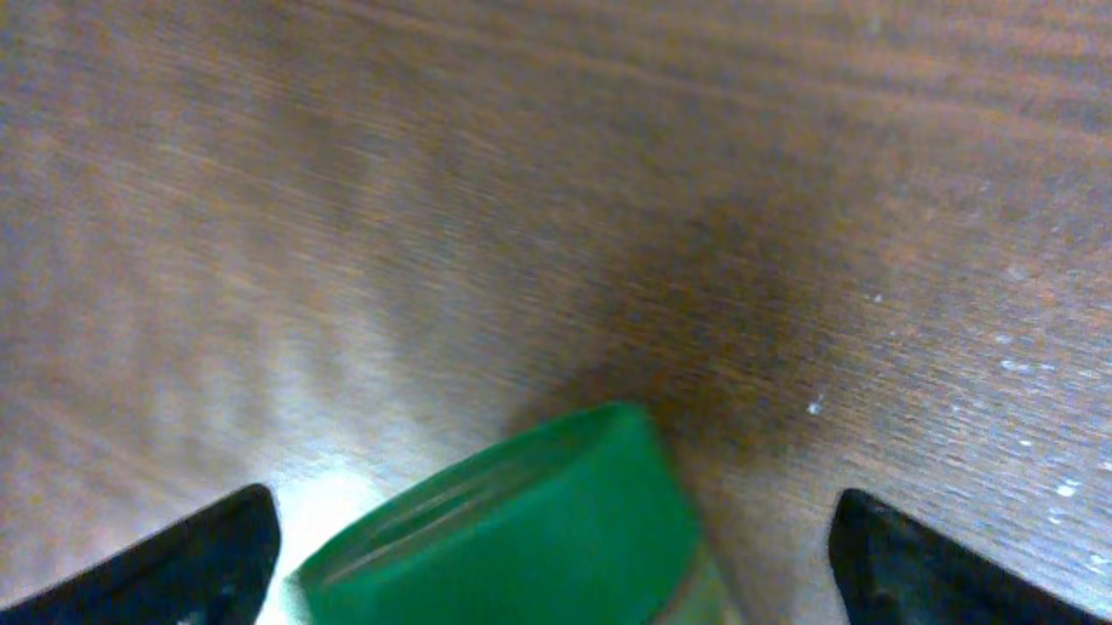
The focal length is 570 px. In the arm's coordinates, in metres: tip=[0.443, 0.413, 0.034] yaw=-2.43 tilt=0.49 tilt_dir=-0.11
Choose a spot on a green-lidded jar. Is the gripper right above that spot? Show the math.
Green-lidded jar: at (546, 535)
Going straight down, the gripper lands at: (549, 517)
Offset right in the image: about 0.001 m
Offset up in the image: about -0.002 m
Image right, in the arm's axes = (cos(yaw), sin(yaw)) = (cos(-2.43), sin(-2.43)) = (-0.757, -0.653)
Image up, in the arm's axes = (-sin(yaw), cos(yaw)) = (0.653, -0.757)
Move = offset right * image right + offset up * image up = 0.001 * (-0.757, -0.653) + (-0.002) * (0.653, -0.757) = (-0.002, 0.001) m
New position = tip + move = (0.443, 0.413) + (-0.002, 0.001) = (0.441, 0.414) m
Length of the move = sqrt((-0.002)^2 + 0.001^2) = 0.002 m
Lined up (within 0.02 m)? 0.002 < 0.02, so yes
